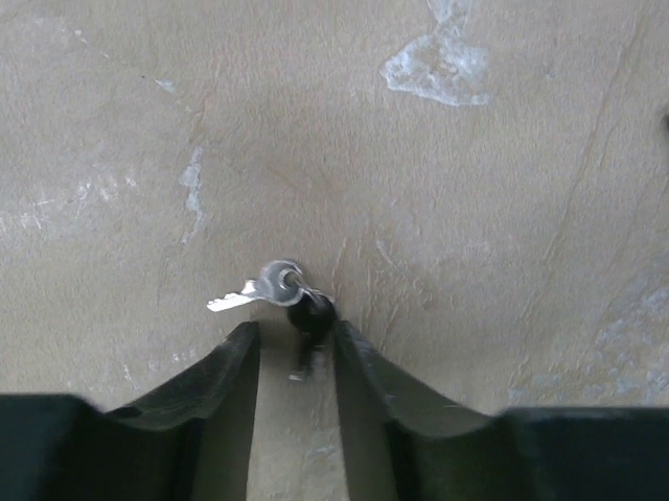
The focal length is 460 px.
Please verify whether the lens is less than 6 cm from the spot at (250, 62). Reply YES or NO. NO
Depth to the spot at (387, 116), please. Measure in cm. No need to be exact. From the viewpoint of this photo, the spot at (387, 116) is 14 cm away.
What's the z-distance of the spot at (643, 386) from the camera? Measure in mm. The distance between the lens and the spot at (643, 386) is 166 mm.
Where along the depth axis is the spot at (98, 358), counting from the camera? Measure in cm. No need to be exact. In camera coordinates, the spot at (98, 358) has a depth of 15 cm.
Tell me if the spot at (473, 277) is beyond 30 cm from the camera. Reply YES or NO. NO
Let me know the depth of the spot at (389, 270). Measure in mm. The spot at (389, 270) lies at roughly 149 mm from the camera.
